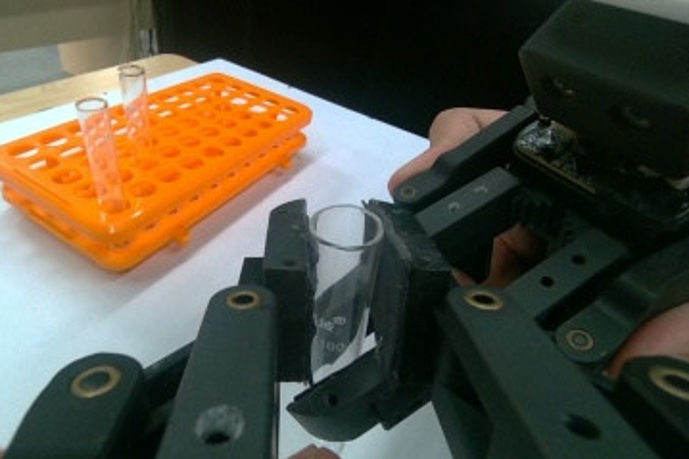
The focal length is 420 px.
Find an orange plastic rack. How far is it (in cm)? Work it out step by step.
Pixel: (229, 137)
Edge pixels: (31, 218), (308, 121)
Size in the image = √((308 − 31)² + (218 − 121)²) = 293 px
Actual size ≈ 23.6 cm
Distance = focal length × actual size ÷ size in the image = 420 × 23.6 ÷ 293 = 33.8 cm
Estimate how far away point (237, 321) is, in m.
0.069
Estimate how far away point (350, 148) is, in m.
0.451
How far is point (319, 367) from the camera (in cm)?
9.9
